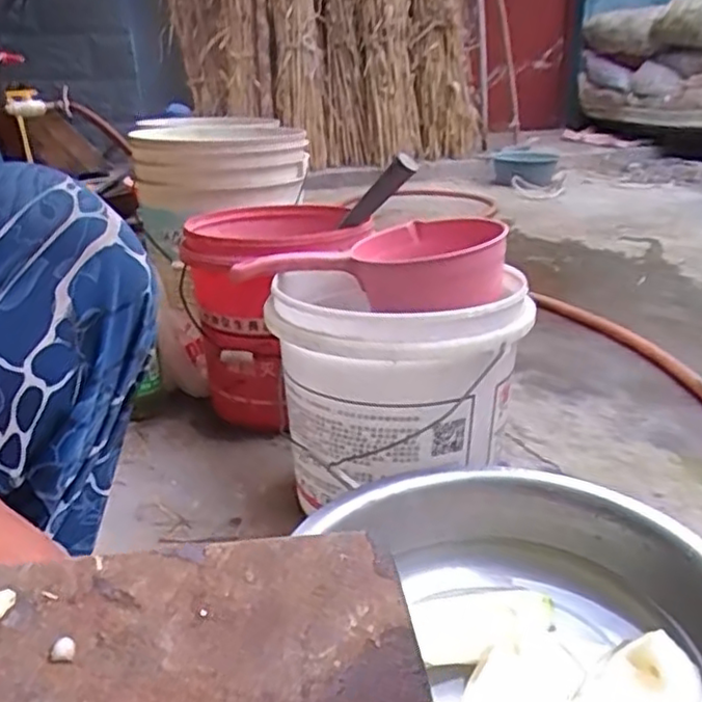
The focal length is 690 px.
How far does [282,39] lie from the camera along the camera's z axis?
2.502 meters

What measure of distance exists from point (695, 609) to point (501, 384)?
0.241 m

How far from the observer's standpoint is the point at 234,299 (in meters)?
0.808

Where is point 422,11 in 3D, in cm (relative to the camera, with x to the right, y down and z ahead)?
(26.3, -125.4, 254.1)

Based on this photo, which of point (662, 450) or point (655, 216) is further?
point (655, 216)

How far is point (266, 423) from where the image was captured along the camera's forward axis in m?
0.895

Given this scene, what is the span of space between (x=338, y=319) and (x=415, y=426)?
0.402 ft

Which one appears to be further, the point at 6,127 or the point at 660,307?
the point at 6,127

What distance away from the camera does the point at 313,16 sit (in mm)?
2481

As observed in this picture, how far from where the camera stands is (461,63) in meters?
2.597

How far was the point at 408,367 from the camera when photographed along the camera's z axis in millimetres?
585

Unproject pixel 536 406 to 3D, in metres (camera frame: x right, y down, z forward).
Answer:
(0.284, 0.085, 1.051)

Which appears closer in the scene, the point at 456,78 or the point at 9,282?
the point at 9,282

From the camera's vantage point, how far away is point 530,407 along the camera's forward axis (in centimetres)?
104.1

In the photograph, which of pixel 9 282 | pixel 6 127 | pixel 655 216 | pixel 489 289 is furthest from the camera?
pixel 655 216

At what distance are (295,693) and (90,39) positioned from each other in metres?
2.036

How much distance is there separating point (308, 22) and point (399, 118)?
524 mm

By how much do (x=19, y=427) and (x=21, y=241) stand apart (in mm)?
84

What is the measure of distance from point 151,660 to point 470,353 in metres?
0.458

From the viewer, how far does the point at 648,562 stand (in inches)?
21.76

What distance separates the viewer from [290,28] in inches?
99.73

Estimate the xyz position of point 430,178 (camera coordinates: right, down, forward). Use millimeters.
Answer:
(332, -724, 2874)

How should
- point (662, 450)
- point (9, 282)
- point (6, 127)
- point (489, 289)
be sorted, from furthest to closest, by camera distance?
point (6, 127), point (662, 450), point (489, 289), point (9, 282)
